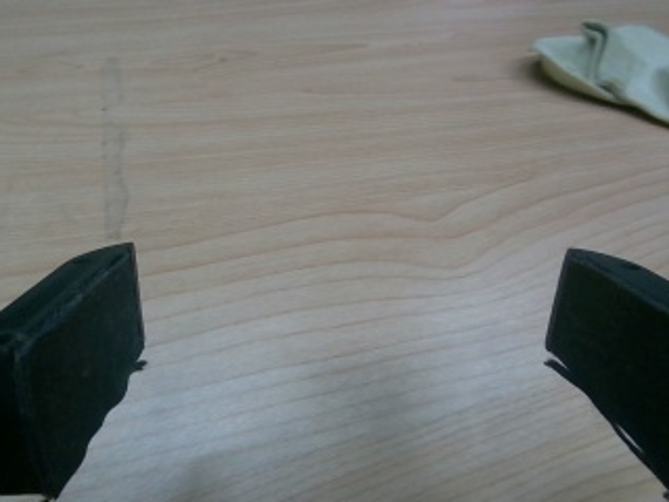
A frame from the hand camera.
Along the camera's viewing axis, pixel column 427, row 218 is 0.183 meters out.
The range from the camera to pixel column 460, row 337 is 0.145 meters.
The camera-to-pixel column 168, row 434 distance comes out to 0.114 meters.
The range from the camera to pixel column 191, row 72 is 0.250 meters.
